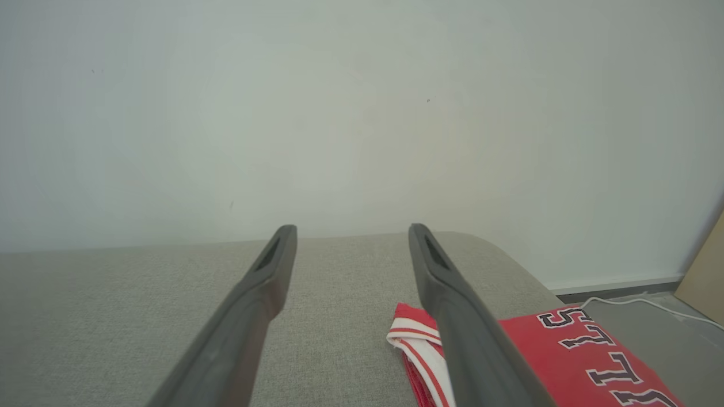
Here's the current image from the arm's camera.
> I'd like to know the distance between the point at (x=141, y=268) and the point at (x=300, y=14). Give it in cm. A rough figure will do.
42 cm.
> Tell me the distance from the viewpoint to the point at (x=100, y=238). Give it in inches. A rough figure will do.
20 in.
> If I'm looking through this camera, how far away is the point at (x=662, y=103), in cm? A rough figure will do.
57 cm.
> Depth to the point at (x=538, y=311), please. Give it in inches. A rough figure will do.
12 in.
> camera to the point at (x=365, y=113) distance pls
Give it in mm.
496 mm.
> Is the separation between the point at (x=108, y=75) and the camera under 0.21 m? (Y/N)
N.
